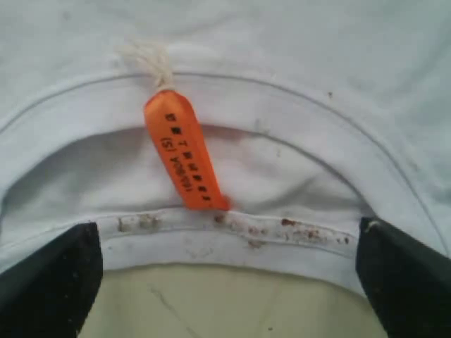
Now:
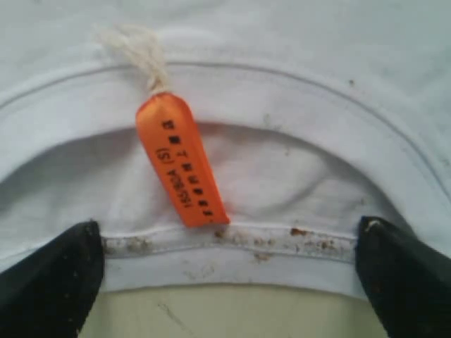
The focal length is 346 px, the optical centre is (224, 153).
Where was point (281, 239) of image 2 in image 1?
[273, 228]
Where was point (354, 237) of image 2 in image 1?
[337, 229]
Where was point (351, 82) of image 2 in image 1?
[330, 94]
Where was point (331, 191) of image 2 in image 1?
[314, 188]
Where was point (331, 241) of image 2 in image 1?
[316, 231]
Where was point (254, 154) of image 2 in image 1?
[246, 153]
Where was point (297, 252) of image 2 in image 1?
[286, 240]
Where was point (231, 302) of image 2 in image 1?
[225, 284]
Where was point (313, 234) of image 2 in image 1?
[301, 224]
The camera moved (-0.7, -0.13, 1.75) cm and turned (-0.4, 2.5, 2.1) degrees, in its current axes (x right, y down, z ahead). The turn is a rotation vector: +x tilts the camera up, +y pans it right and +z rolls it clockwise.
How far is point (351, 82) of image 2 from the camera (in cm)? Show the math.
Match in image 1: (330, 94)
Lens distortion: small
With the camera's turn undone = (330, 94) rotated by (0.4, -2.5, -2.1) degrees = (312, 89)
Shift in x = 312 - 351 = -39 px
Pixels from centre = 312 - 224 = 88 px
Depth = (focal length * move right - pixels from centre * move ahead) / shift = (346 * (-0.7) - 88 * 1.75) / (-39) = (-242.2 - 154) / (-39) = -396.2 / (-39) = 10.2 cm
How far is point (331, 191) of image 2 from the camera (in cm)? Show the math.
Match in image 1: (314, 188)
Lens distortion: small
With the camera's turn undone = (314, 188) rotated by (0.4, -2.5, -2.1) degrees = (299, 182)
Shift in x = 299 - 331 = -32 px
Pixels from centre = 299 - 224 = 75 px
Depth = (focal length * move right - pixels from centre * move ahead) / shift = (346 * (-0.7) - 75 * 1.75) / (-32) = (-242.2 - 131.25) / (-32) = -373.45 / (-32) = 11.7 cm
